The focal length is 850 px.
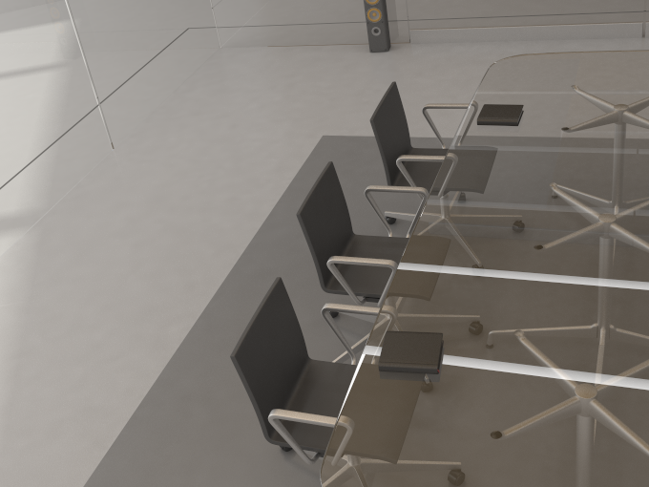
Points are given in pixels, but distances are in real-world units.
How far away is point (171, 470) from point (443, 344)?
1.34 meters

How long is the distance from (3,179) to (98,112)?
1.05m

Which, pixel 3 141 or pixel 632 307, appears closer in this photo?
pixel 632 307

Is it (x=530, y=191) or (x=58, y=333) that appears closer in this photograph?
(x=530, y=191)

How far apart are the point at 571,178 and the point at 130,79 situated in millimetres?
3732

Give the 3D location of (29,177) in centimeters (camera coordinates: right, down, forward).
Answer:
(-183, -41, 515)

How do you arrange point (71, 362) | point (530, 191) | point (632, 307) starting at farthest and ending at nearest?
point (71, 362) → point (530, 191) → point (632, 307)

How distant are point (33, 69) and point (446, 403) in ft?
12.2

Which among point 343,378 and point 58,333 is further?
point 58,333

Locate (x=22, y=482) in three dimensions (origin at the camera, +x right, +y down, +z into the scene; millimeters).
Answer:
(-1245, 985, 3456)

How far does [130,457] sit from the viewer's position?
11.4ft

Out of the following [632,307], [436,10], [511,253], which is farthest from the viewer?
[436,10]

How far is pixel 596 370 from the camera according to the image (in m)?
2.53

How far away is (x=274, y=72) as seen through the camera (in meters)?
6.72

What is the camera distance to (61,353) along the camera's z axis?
4122 millimetres

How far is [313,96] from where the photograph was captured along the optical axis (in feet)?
20.4

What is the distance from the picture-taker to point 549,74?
4.22 meters

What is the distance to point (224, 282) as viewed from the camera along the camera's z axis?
442cm

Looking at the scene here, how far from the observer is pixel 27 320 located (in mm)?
4396

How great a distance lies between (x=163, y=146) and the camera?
5.89 m

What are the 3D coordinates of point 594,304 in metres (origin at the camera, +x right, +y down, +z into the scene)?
(0.86, 0.19, 2.77)

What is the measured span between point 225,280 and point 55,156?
172 centimetres

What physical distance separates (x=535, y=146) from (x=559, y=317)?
113 cm
